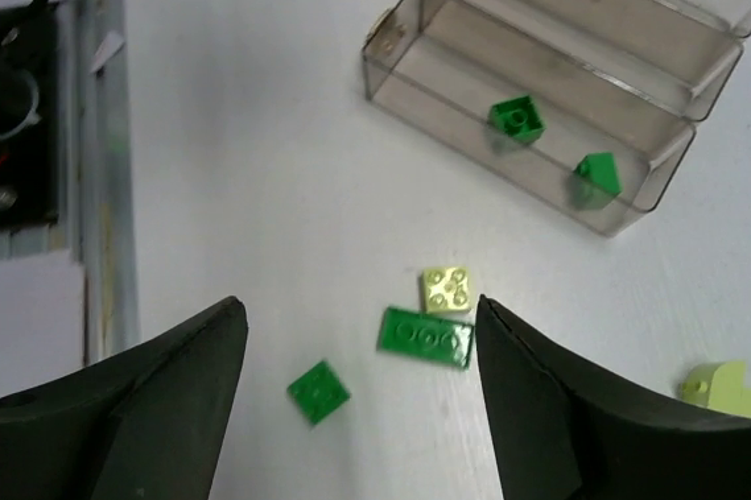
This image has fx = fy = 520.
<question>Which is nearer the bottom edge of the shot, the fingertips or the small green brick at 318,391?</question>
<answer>The small green brick at 318,391 is closer to the bottom edge than the fingertips.</answer>
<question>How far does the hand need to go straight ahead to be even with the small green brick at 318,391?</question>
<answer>65 millimetres along the approach axis.</answer>
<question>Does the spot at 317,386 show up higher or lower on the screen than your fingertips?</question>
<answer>The spot at 317,386 is lower in the 2D image.</answer>
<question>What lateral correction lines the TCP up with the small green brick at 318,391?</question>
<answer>Approximately 36 millimetres left.</answer>
